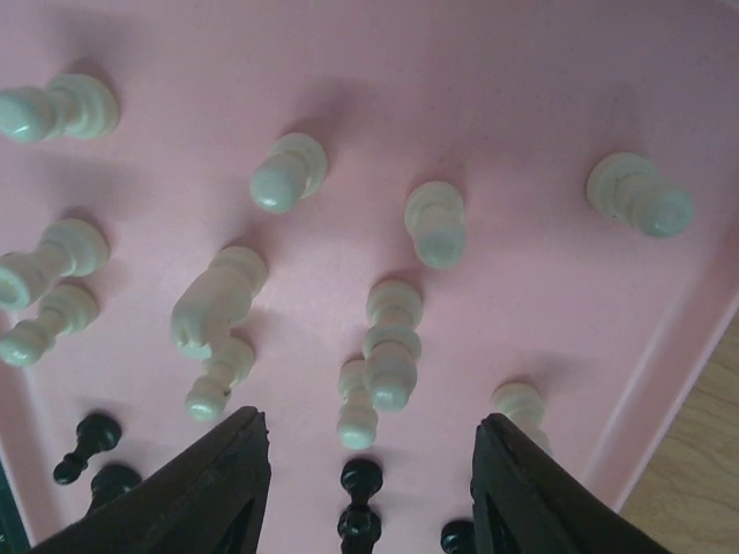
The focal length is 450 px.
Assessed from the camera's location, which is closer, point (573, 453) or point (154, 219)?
point (154, 219)

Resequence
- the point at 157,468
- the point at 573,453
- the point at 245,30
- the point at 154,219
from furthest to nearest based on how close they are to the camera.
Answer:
1. the point at 157,468
2. the point at 573,453
3. the point at 154,219
4. the point at 245,30

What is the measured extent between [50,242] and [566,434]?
0.17m

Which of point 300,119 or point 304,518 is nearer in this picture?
point 300,119

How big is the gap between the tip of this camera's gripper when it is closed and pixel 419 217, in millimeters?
51

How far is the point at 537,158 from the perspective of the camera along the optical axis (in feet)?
0.37

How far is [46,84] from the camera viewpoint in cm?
10.9

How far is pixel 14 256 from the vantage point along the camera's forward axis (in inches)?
4.39

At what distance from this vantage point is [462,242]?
0.325 ft

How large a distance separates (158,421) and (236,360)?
0.171 ft

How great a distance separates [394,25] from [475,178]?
41 mm

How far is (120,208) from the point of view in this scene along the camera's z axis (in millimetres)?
130

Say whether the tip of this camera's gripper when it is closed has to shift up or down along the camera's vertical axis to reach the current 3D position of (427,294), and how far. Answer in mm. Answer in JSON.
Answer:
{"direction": "up", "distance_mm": 28}

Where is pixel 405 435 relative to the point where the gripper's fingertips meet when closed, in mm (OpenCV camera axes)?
(12, 23, 64)

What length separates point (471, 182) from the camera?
118mm

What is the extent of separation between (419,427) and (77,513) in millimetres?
159

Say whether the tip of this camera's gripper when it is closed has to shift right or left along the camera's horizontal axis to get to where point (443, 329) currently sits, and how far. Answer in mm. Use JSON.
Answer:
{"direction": "right", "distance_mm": 22}

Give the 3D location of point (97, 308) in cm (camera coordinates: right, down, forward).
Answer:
(-8.9, 1.1, 14.7)

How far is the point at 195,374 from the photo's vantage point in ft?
0.51

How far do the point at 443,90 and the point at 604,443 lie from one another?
0.413 feet

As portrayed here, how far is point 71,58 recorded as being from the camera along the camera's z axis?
11.3cm

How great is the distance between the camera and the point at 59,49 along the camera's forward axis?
4.41 inches

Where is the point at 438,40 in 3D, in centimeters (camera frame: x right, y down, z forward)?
(1.6, -5.5, 10.4)

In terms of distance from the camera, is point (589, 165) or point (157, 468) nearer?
point (589, 165)

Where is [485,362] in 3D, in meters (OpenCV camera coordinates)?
(0.036, 0.027, 0.143)

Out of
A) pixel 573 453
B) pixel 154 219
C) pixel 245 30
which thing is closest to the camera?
pixel 245 30
